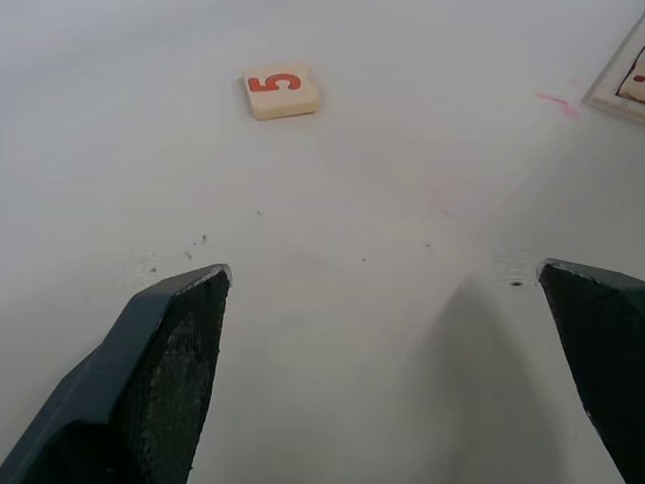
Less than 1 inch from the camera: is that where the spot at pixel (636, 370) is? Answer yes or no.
no
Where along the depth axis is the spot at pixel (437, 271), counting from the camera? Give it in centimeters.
Somewhere near 12.7 centimeters.
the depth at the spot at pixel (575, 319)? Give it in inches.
3.4 inches from the camera.
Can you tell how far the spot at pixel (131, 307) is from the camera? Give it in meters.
Looks like 0.074 meters.
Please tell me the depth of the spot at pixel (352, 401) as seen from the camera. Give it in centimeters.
Estimated at 10.2 centimeters.
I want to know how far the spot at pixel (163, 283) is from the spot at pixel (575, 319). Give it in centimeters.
It's about 7.8 centimeters.
